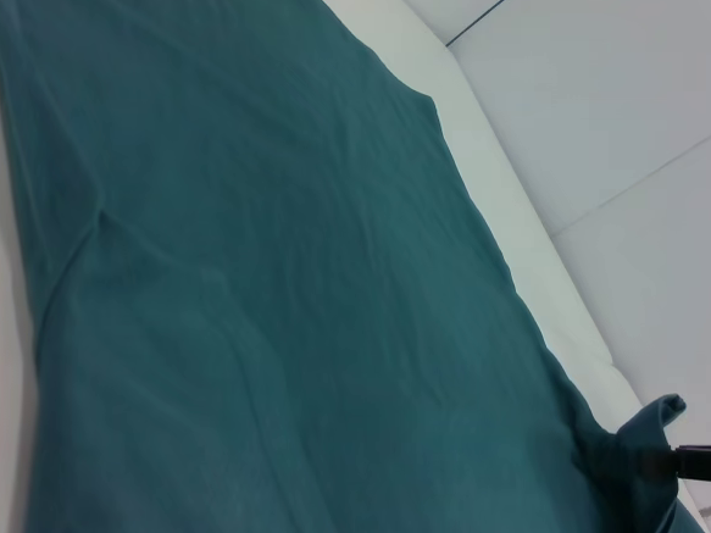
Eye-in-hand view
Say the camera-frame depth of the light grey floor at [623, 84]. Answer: about 0.969 m
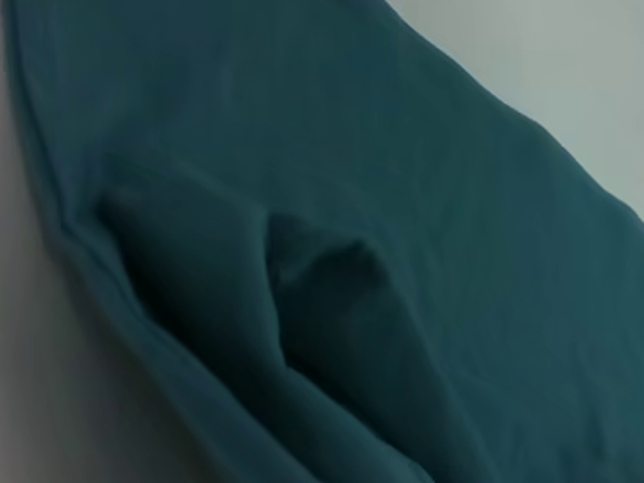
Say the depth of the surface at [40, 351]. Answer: about 0.259 m
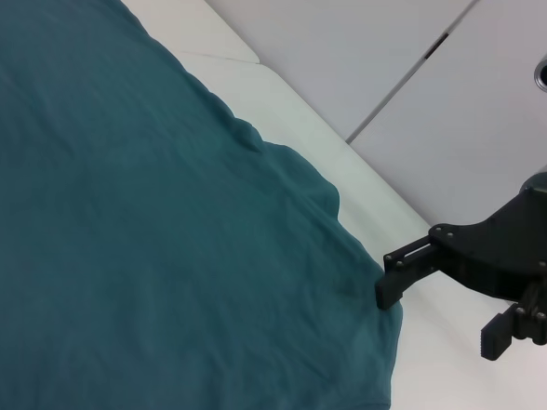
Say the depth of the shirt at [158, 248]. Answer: about 0.365 m
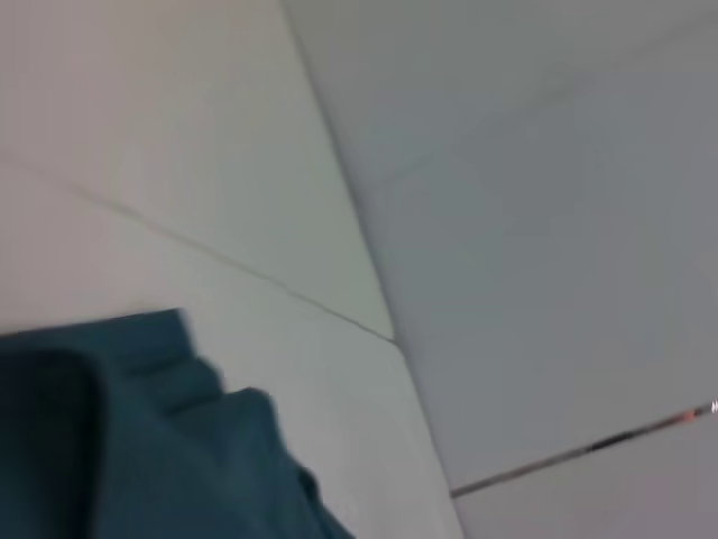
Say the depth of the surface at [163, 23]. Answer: about 0.582 m
